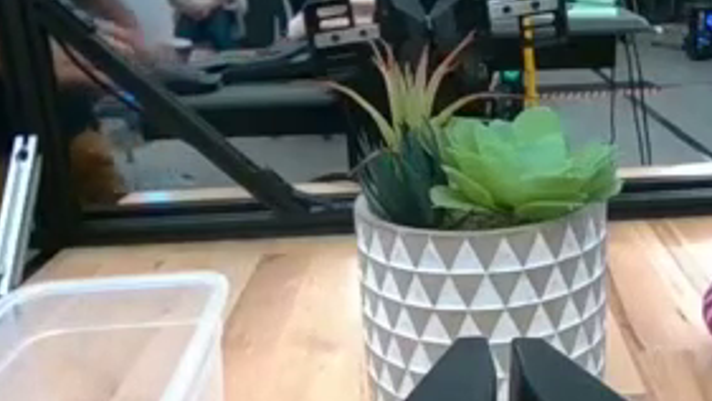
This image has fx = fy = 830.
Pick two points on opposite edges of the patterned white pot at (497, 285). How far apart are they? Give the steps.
Physical size ≈ 12.3 cm
Edge pixels: (366, 332), (604, 332)
Apparent size = 604 - 366 = 238 px
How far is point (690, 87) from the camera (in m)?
4.877
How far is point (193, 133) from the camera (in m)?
0.768
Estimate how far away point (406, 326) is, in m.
0.407
